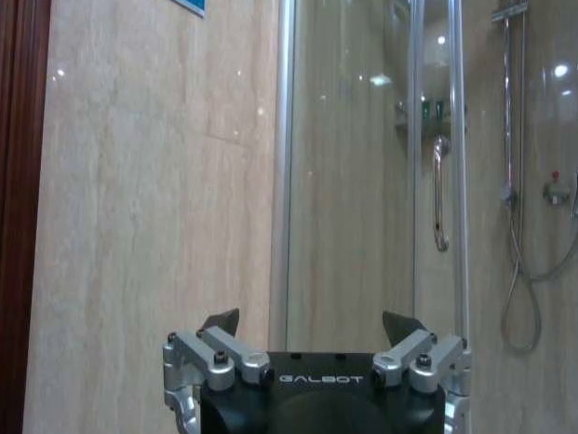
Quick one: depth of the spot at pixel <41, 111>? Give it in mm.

517 millimeters

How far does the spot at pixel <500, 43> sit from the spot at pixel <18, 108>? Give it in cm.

150.7 centimeters

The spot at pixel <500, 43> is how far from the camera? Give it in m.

1.187 meters

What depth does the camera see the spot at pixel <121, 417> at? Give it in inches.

23.5 inches

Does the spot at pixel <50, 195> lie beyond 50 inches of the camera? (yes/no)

No

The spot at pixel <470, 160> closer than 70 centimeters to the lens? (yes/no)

No

